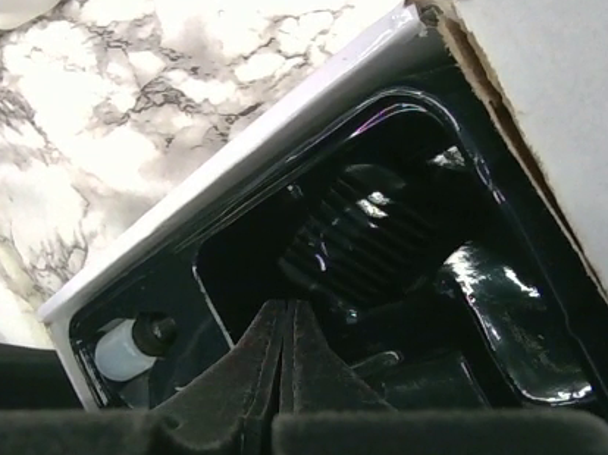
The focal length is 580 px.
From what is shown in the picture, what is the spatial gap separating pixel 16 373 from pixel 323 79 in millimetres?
205

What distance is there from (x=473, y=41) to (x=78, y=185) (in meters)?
0.261

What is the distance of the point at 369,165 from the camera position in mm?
134

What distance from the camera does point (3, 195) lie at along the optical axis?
375 millimetres

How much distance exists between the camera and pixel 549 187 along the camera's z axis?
0.312ft

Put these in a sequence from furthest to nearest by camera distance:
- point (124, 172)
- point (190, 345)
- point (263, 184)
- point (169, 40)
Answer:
point (124, 172) → point (169, 40) → point (190, 345) → point (263, 184)

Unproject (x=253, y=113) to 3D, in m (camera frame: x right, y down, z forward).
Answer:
(-0.019, -0.042, 0.216)

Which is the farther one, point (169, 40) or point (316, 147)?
point (169, 40)

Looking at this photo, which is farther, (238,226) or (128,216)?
(128,216)

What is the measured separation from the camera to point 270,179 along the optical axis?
0.149 m

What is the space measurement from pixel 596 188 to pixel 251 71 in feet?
0.483

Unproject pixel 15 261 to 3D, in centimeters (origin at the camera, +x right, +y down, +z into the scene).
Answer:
(-19.5, 2.3, 39.0)

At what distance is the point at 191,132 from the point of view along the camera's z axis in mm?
241

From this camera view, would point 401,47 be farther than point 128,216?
No

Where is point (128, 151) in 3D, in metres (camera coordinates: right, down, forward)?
(-0.083, -0.036, 0.274)

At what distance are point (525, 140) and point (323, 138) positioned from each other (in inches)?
2.01

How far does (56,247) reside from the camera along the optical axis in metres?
0.346

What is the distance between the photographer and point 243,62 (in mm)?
214

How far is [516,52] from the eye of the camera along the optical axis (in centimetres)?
9.3

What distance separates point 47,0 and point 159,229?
0.513 ft

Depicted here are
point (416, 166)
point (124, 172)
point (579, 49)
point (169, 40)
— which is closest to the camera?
point (579, 49)

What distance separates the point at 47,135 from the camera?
0.319 metres

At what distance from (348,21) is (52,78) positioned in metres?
0.190
